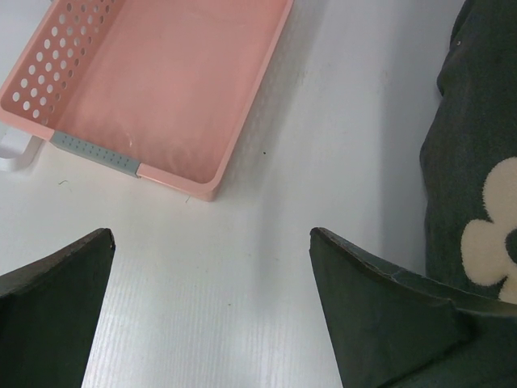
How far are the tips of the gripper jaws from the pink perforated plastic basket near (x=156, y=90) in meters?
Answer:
0.277 meters
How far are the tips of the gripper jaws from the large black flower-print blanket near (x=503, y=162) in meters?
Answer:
0.182 meters
